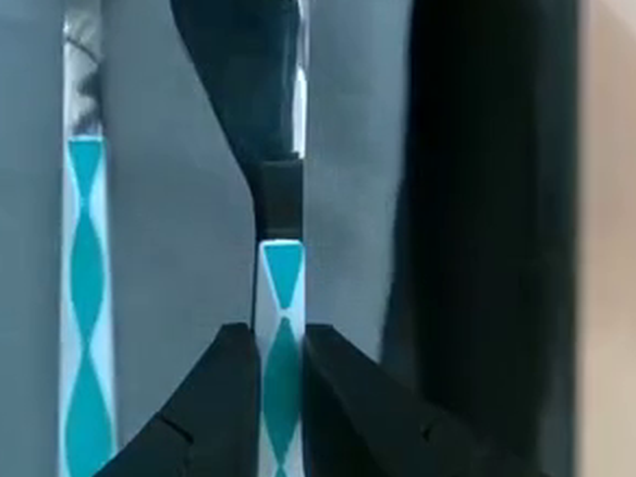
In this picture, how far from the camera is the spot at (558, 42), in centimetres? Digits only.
12
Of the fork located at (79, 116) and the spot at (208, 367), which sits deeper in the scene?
fork located at (79, 116)
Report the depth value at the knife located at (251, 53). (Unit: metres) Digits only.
0.11
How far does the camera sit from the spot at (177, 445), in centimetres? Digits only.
7
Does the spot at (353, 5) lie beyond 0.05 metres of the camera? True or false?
True
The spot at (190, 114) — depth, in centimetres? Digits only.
12
